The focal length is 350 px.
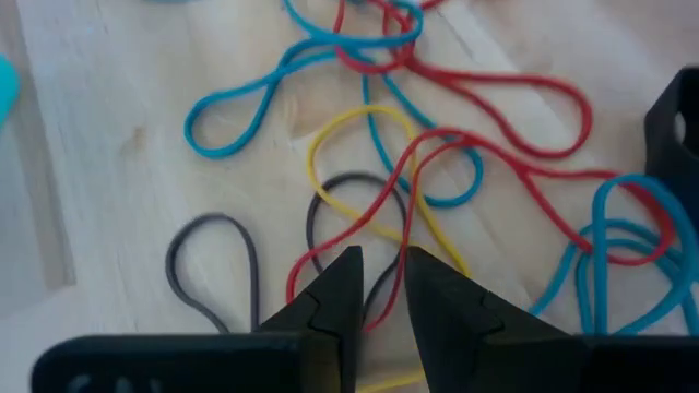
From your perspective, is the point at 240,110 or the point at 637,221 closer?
the point at 637,221

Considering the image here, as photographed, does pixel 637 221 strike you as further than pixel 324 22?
No

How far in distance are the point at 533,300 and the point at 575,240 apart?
0.023 metres

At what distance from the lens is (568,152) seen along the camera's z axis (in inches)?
4.73

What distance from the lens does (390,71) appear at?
13.4cm

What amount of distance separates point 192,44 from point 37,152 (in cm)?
7.5

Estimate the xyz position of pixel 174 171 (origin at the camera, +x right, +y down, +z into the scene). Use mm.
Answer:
(-66, -10, 131)

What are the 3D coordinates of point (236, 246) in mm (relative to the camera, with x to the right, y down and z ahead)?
(-39, 16, 119)

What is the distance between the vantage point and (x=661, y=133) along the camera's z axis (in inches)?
4.34

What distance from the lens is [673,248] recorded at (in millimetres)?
106

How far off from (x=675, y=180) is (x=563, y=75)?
52mm

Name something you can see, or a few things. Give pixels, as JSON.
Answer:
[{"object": "red strand", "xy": [409, 216]}]

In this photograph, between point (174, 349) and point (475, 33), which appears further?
point (475, 33)

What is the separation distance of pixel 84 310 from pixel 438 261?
0.116m

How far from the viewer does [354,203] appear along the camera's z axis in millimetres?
121

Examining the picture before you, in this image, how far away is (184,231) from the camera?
0.122 m

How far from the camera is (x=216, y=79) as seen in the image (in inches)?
5.62

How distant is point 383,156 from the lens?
0.124m
